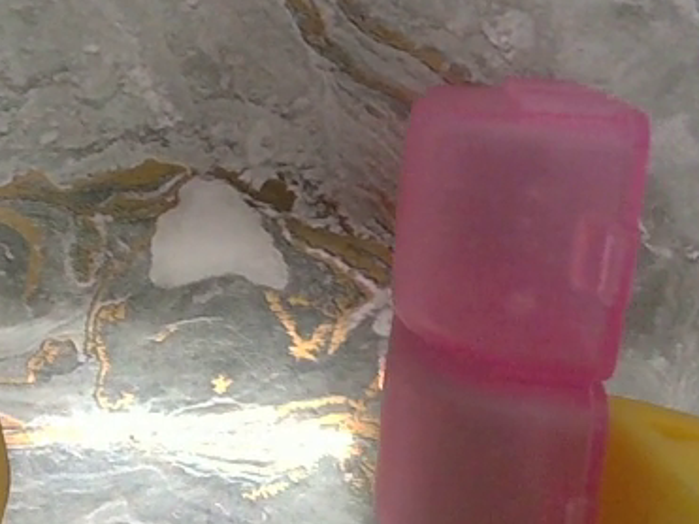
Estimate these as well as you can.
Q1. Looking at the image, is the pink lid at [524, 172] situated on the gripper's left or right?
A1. Going by the photo, right.

